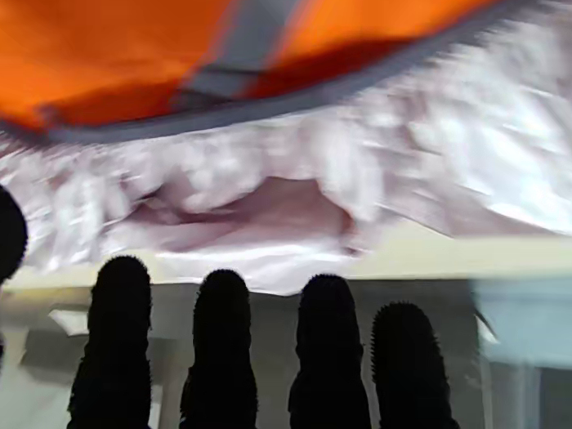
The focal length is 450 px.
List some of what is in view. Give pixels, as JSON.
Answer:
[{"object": "gathered elastic hem", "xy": [258, 190]}]

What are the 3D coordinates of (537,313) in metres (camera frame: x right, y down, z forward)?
(0.220, 0.088, 0.416)

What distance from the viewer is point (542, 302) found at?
0.417 metres

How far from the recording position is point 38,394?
27.04 inches

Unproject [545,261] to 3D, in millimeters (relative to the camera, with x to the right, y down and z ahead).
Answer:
(207, 39, 381)

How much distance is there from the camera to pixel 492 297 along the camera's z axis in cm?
43.4

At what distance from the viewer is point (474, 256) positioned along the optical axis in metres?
0.385

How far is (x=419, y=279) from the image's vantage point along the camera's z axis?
0.455m

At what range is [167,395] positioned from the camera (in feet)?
1.817

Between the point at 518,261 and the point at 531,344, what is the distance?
3.21 inches

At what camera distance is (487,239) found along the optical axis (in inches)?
13.90

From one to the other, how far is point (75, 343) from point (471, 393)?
0.573 m

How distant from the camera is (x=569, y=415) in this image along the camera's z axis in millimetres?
381
